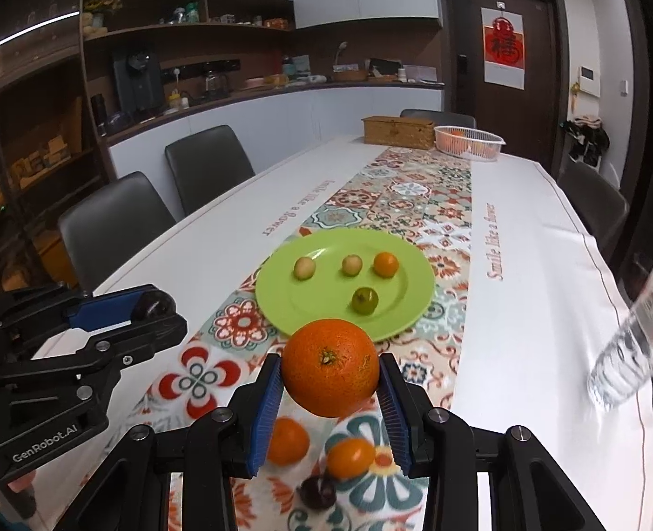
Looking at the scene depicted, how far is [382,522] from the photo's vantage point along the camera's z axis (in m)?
0.140

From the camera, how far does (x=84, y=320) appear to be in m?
0.113

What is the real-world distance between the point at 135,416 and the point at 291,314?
0.209 m

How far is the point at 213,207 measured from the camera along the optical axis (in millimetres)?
632

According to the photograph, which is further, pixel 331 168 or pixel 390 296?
pixel 331 168

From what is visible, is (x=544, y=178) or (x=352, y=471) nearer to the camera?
(x=352, y=471)

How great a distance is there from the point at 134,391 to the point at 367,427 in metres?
0.251

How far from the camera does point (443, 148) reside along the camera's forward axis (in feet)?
2.870

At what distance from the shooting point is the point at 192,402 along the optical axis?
235 millimetres

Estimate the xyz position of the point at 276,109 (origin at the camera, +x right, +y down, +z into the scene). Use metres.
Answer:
(-0.288, -0.905, 1.473)

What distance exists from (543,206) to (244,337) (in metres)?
0.682

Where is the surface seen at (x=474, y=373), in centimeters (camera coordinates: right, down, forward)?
(14.3, 10.2, 23.6)

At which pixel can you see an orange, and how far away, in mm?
(331, 366), 98 mm

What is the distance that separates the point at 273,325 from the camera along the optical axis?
286 millimetres

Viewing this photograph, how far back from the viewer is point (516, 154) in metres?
1.812

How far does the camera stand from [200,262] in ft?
1.442

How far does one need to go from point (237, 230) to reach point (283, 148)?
1272mm
